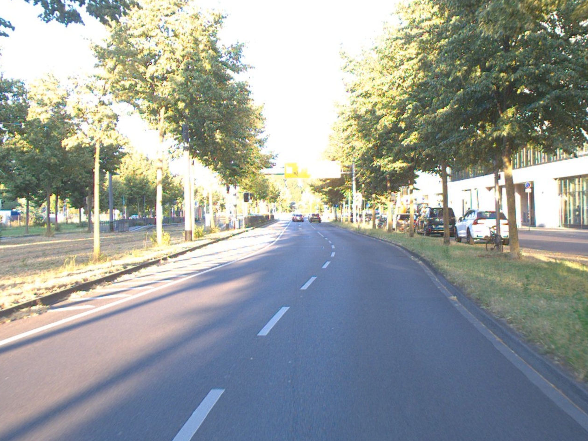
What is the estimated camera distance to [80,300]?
505 inches

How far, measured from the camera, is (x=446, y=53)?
19782 millimetres

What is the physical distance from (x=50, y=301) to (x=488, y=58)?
12956 millimetres

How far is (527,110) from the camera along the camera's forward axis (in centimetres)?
1977

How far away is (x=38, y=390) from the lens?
6460mm

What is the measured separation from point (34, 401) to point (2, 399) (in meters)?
0.32

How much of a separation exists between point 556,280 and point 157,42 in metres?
23.5

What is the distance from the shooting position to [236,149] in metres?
42.0

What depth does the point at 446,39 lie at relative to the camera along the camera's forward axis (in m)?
19.0

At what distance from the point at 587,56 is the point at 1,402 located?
17223mm

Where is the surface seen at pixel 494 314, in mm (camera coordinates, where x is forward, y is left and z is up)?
(10144, -2739, -1217)

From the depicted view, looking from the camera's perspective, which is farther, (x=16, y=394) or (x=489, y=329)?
(x=489, y=329)

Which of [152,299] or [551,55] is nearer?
[152,299]

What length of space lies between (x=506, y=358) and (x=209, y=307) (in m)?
5.52

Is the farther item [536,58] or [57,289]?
[536,58]

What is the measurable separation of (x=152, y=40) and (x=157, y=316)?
70.4ft

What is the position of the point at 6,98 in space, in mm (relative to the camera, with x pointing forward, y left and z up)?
(42206, 15860, 6398)

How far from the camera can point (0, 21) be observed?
1182 centimetres

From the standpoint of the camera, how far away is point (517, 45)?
64.3ft

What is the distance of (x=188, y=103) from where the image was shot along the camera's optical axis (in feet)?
100

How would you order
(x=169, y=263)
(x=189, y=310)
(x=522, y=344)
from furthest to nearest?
(x=169, y=263), (x=189, y=310), (x=522, y=344)

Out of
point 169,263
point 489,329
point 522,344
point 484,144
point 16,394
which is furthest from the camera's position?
point 484,144

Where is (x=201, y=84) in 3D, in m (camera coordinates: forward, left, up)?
(29.39, 3.60, 5.03)
